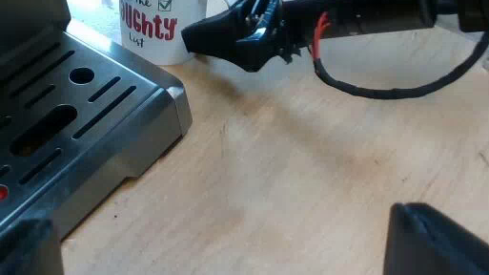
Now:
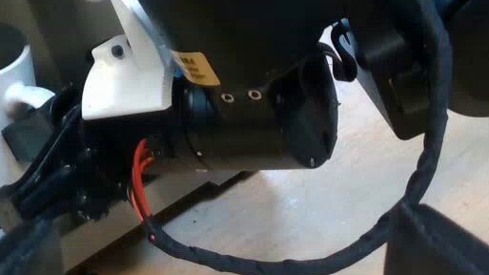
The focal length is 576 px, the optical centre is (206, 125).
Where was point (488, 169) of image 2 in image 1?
[397, 118]
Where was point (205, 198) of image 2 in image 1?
[124, 186]
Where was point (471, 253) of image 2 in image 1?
on the gripper
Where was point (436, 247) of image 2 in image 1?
on the gripper
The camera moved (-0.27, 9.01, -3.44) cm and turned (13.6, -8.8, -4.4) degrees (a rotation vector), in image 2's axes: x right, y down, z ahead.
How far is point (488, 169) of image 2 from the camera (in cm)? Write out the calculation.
In image 1: (397, 118)
Lens distortion: small
Without the rotation = (397, 118) rotated by (-13.6, 8.8, 4.4) degrees = (504, 281)
Disparity in y = 281 - 169 = 112 px
Pixels from centre = 281 - 125 = 156 px
Depth = (focal length · move down - pixels from centre · move ahead) / disparity = (576 · 9.01 - 156 · (-3.44)) / 112 = (5189.76 - (-536.64)) / 112 = 5726.4 / 112 = 51.1 cm
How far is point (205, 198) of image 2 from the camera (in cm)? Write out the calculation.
In image 1: (124, 186)
Lens distortion: small
Without the rotation = (124, 186) rotated by (-13.6, 8.8, 4.4) degrees = (201, 326)
Disparity in y = 326 - 198 = 128 px
Pixels from centre = 326 - 125 = 201 px
Depth = (focal length · move down - pixels from centre · move ahead) / disparity = (576 · 9.01 - 201 · (-3.44)) / 128 = (5189.76 - (-691.44)) / 128 = 5881.2 / 128 = 45.9 cm
